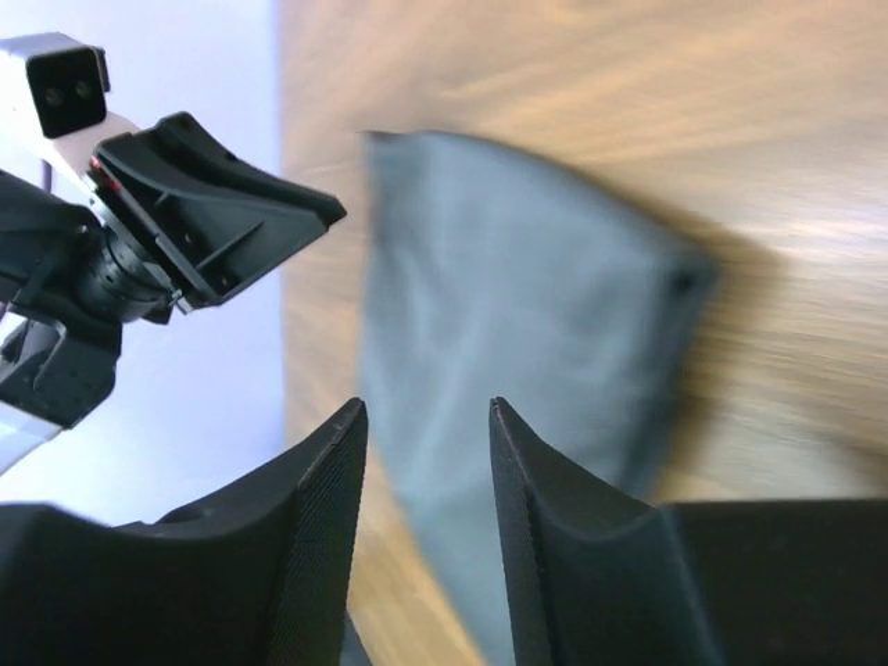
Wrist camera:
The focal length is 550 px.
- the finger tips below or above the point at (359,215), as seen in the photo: below
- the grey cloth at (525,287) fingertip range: 0.100 meters
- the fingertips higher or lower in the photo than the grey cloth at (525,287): lower
